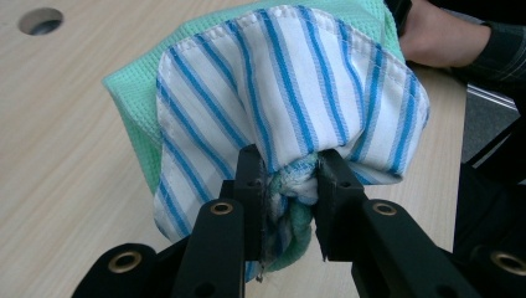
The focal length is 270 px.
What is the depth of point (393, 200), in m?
0.27
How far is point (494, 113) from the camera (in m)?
1.29
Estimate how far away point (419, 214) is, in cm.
26.1
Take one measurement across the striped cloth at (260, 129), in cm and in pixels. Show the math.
Physical span ≈ 9.6 cm
Edge pixels: (156, 99), (403, 171)
Span in pixels = sqrt((403 - 156)^2 + (171 - 99)^2) = 257 px
